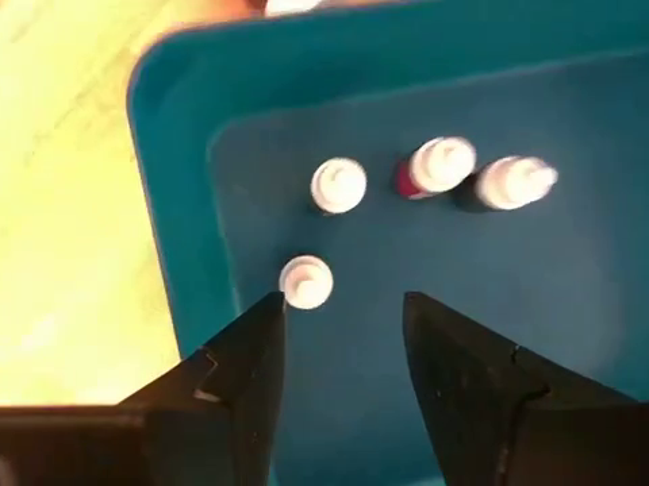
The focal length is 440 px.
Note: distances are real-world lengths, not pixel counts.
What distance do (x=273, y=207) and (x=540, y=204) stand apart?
11.3 centimetres

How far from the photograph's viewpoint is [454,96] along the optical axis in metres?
0.18

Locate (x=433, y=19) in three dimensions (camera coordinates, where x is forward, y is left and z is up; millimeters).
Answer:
(128, -32, 65)

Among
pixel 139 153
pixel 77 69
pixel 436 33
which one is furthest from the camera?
pixel 77 69

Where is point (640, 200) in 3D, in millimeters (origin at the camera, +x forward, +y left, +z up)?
(194, -137, 19)

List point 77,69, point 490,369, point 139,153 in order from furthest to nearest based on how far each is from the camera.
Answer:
point 77,69 → point 139,153 → point 490,369

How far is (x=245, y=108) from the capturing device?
6.69 inches

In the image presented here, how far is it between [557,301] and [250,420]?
0.552ft

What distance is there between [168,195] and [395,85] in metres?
0.10

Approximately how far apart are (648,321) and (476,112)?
0.12 meters

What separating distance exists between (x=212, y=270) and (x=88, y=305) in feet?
0.18

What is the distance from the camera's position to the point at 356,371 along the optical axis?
7.31 inches

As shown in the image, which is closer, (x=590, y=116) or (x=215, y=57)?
(x=215, y=57)

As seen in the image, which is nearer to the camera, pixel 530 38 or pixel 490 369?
pixel 490 369

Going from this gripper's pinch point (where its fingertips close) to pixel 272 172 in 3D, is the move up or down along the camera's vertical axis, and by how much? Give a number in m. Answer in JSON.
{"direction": "up", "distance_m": 0.047}

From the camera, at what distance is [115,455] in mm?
34

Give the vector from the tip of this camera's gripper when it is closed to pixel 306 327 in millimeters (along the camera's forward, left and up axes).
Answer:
(73, 15, -17)

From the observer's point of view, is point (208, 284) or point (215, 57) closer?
point (215, 57)

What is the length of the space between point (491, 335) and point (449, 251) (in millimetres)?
107

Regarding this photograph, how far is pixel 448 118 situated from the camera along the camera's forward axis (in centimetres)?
18.4

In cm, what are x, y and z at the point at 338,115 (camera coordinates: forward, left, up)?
(17.9, -0.6, 5.2)

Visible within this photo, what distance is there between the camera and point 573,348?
19.5cm

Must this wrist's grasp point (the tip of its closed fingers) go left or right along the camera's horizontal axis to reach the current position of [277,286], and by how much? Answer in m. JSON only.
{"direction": "left", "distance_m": 0.026}

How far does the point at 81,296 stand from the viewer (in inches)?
6.84

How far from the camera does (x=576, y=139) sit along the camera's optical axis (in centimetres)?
19.0

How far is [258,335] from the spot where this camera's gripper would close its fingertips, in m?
0.04

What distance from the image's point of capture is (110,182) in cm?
17.3
